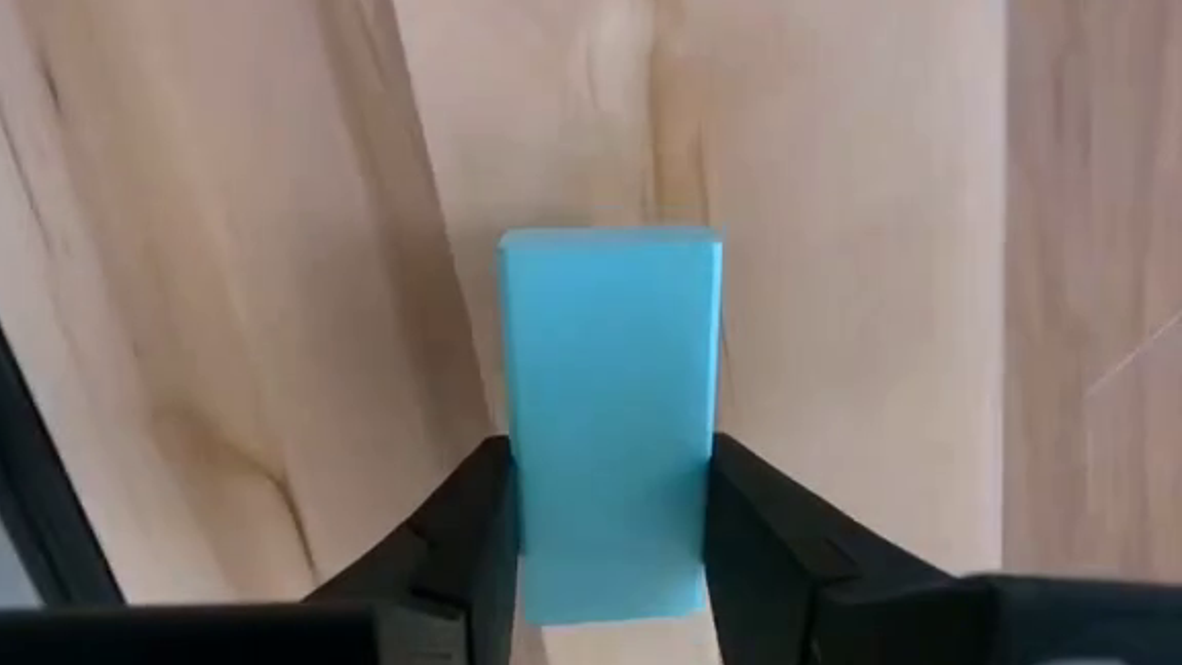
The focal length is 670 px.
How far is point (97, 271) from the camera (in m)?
0.127
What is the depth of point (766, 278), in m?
0.112
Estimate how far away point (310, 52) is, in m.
0.109
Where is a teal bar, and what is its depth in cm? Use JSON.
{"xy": [610, 288], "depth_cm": 8.5}
